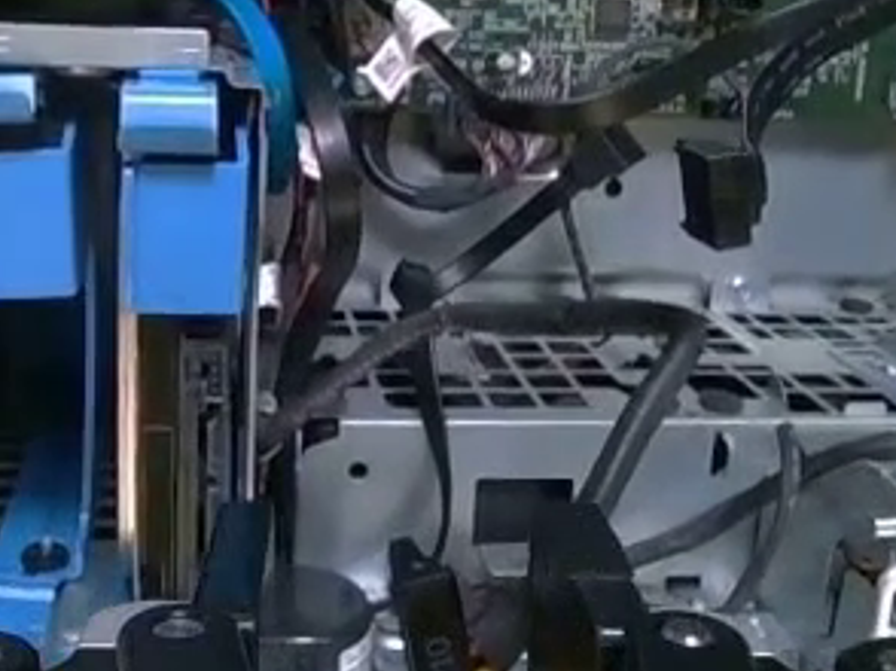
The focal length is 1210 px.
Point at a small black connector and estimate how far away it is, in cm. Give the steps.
Pixel: (723, 178)
Opposite edges: (722, 144), (722, 248)
Span in pixels = 248 - 144 = 104 px
Actual span ≈ 1.4 cm
Depth = focal length × actual span / span in pixels = 1210 × 1.4 / 104 = 16.3 cm
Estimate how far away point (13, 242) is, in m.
0.209
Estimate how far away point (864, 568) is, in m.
0.243
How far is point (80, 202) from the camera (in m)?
0.216
